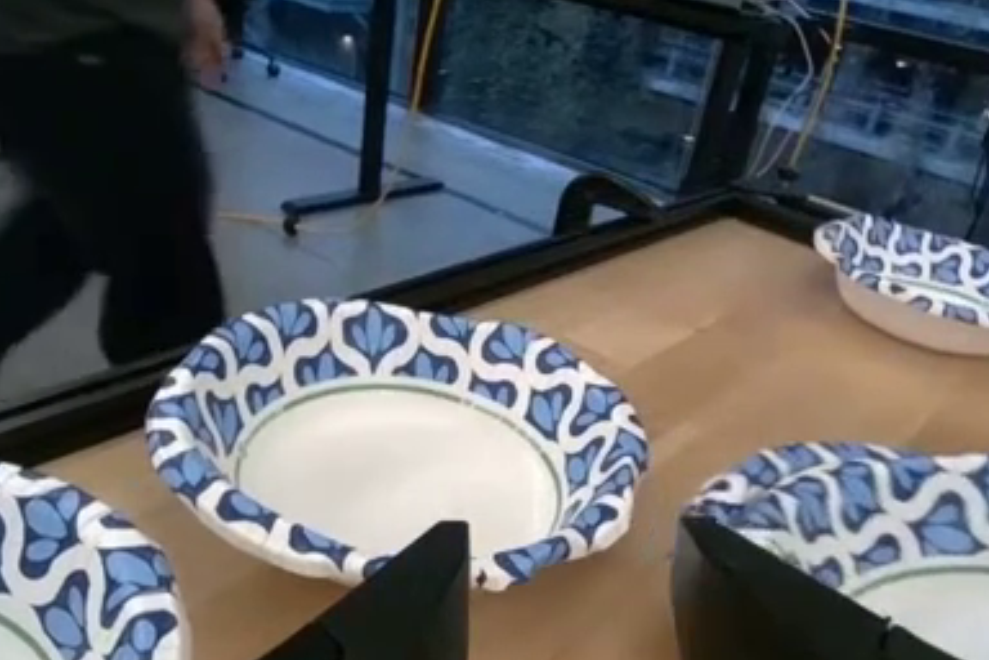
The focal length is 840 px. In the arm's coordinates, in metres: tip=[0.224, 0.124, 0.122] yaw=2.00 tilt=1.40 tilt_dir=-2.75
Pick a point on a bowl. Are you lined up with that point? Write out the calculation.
Bowl: at (361, 421)
Going straight down, the gripper lands: below the image
Error right in the image ≈ -0.048 m
Error up in the image ≈ 0.234 m
Image right, in the arm's axes = (cos(yaw), sin(yaw)) = (cos(2.00), sin(2.00)) = (-0.416, 0.909)
Image up, in the arm's axes = (-sin(yaw), cos(yaw)) = (-0.909, -0.416)
Move = error right · image right + error up · image up = -0.048 · (-0.416, 0.909) + 0.234 · (-0.909, -0.416) = (-0.193, -0.141) m
Goal = tip + move = (0.224, 0.124) + (-0.193, -0.141) = (0.031, -0.017) m
Distance to move = √((-0.193)² + (-0.141)²) = 0.239 m
Lined up (within 0.02 m)? 0.239 ≥ 0.02, so no
